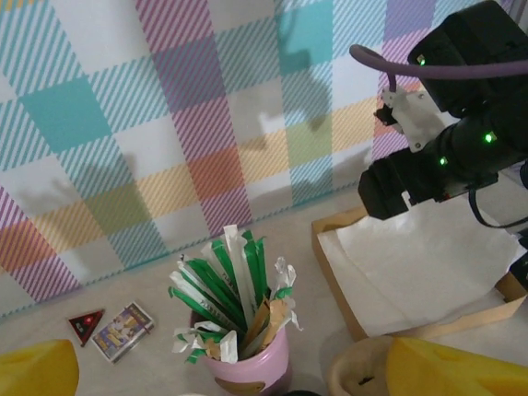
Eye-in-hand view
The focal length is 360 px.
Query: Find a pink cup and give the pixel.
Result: [247, 368]
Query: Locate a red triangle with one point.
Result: [87, 322]
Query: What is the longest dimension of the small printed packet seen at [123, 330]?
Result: 0.09 metres
